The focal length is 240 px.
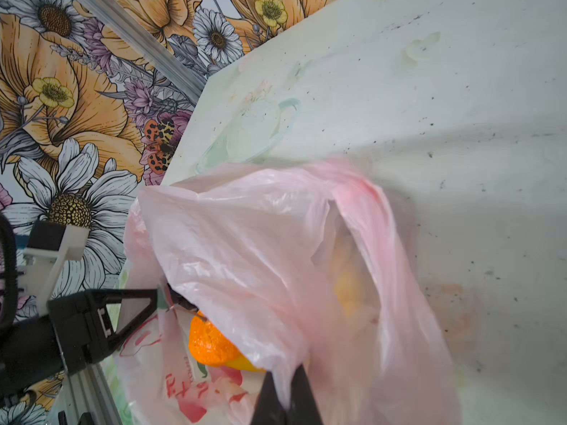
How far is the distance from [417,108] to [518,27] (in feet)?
0.292

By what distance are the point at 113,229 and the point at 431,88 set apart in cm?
71.4

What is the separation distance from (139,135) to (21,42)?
245 mm

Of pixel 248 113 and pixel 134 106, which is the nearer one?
pixel 248 113

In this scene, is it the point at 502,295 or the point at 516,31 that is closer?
the point at 502,295

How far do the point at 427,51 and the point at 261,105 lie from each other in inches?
10.65

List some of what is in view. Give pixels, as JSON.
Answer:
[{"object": "pink plastic bag", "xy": [245, 257]}]

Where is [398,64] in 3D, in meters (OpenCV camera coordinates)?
(0.129, -0.154, 0.279)

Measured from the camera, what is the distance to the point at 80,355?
0.208m

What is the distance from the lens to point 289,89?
40.9cm

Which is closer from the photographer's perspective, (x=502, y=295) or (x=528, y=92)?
(x=502, y=295)

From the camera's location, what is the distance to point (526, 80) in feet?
0.624

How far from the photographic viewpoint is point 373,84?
29.1 centimetres

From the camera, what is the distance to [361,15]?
360mm

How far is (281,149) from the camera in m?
0.356

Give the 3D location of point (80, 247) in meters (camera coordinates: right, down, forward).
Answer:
(-0.222, 0.036, 0.263)

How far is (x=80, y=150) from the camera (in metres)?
0.576

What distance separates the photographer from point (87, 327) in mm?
219
